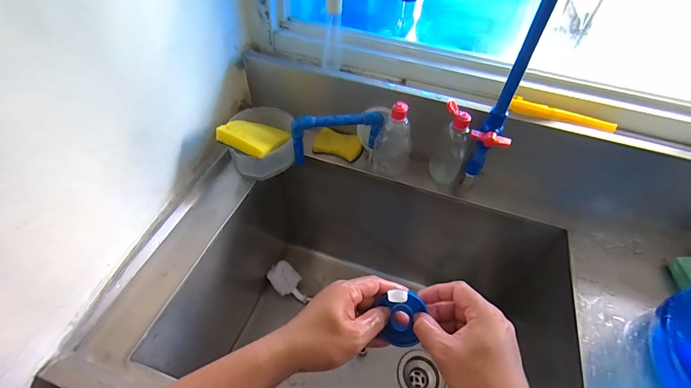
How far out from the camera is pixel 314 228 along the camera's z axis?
1.042 meters

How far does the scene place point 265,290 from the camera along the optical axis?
91.1 cm

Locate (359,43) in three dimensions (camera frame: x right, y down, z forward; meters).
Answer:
(0.029, -0.314, 0.711)

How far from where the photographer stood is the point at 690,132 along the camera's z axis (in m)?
0.627

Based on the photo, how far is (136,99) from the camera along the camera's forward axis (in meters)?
0.493

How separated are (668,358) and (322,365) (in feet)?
1.647

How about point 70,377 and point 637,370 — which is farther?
point 637,370

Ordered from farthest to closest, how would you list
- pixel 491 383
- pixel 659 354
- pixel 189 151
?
1. pixel 189 151
2. pixel 659 354
3. pixel 491 383

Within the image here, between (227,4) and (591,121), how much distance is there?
27.92 inches

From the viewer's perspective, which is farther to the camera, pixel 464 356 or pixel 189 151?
pixel 189 151

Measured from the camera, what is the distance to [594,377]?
48.1 cm

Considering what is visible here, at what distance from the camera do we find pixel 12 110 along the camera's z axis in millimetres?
333

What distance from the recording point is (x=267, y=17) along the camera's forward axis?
2.384 feet

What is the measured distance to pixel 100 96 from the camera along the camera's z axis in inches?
17.24

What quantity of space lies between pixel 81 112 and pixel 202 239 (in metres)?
0.260

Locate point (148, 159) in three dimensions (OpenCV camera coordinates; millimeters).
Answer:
(-316, -56, 550)

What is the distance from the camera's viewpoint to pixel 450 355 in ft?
0.971

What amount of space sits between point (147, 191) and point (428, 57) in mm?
599

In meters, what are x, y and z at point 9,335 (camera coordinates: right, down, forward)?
(-0.374, 0.158, 0.380)

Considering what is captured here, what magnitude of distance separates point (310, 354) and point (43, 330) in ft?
1.190

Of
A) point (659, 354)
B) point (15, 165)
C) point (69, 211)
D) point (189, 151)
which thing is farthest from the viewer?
point (189, 151)

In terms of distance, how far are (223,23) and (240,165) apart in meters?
0.271

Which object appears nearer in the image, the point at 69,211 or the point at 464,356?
the point at 464,356
